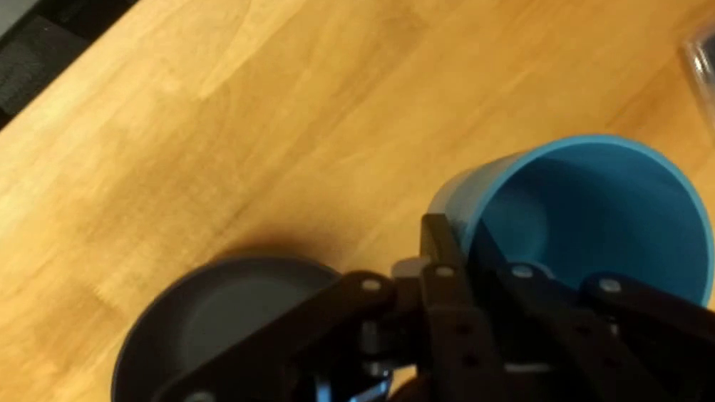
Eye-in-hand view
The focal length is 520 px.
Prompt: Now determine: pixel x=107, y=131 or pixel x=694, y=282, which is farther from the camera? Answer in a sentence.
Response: Comparing pixel x=694, y=282 and pixel x=107, y=131, the more distant object is pixel x=107, y=131.

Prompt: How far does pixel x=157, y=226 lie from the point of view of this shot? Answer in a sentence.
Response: Pixel x=157, y=226 is at a depth of 0.356 m.

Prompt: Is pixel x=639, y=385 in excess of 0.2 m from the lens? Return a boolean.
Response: false

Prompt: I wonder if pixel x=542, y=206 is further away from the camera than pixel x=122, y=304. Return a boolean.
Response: false

